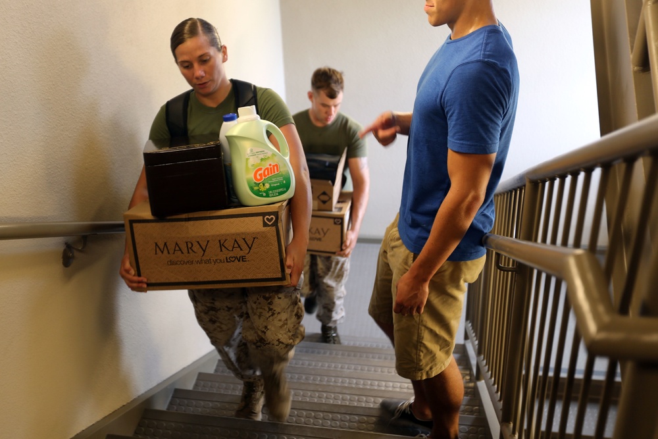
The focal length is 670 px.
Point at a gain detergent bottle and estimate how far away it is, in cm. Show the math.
Position in the image: (258, 160)
Edge pixels: (244, 106), (270, 203)
Size in the image = sqrt((270 - 244)^2 + (203 - 106)^2) = 100 px
Physical size ≈ 28.8 cm
Distance from the camera = focal length * physical size / size in the image = 670 * 28.8 / 100 = 193.0 cm
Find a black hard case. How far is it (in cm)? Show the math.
Position in the image: (185, 175)
Edge pixels: (145, 168), (226, 183)
Size in the image = sqrt((226 - 145)^2 + (183 - 168)^2) = 82 px
Physical size ≈ 23.2 cm
Distance from the camera = focal length * physical size / size in the image = 670 * 23.2 / 82 = 189.6 cm
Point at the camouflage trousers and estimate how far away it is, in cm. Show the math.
Position in the image: (251, 326)
Edge pixels: (194, 310), (302, 339)
Size in the image = sqrt((302 - 194)^2 + (339 - 310)^2) = 112 px
Physical size ≈ 36.2 cm
Distance from the camera = focal length * physical size / size in the image = 670 * 36.2 / 112 = 216.6 cm
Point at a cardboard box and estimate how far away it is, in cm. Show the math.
Position in the image: (210, 247)
Edge pixels: (130, 249), (284, 246)
Size in the image = sqrt((284 - 130)^2 + (249 - 246)^2) = 154 px
Physical size ≈ 44.9 cm
Distance from the camera = focal length * physical size / size in the image = 670 * 44.9 / 154 = 195.3 cm
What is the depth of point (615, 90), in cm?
198.1
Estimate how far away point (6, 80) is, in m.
1.800
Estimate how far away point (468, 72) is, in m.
1.716
